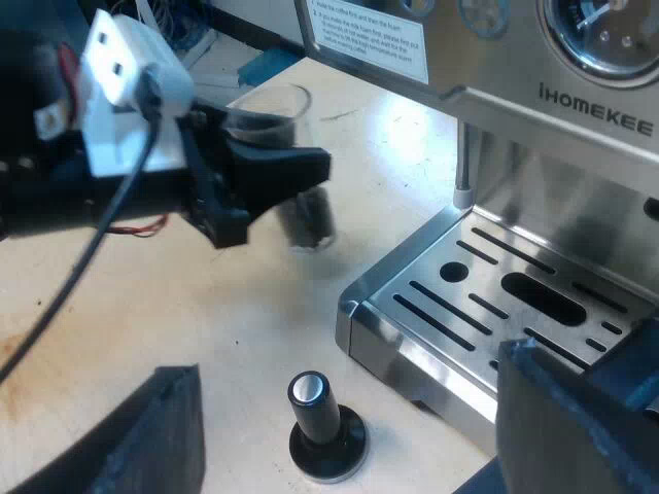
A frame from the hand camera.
depth difference (the black-knobbed tamper located at x=322, y=422 farther than the espresso machine located at x=577, y=113): 16 centimetres
closer to camera (the point at x=634, y=124 vs the point at x=188, y=69): the point at x=634, y=124
depth of the point at x=544, y=296: 39 centimetres
depth of the point at x=636, y=81: 18 centimetres
the point at x=16, y=269 vs the point at x=279, y=427 nearer: the point at x=279, y=427
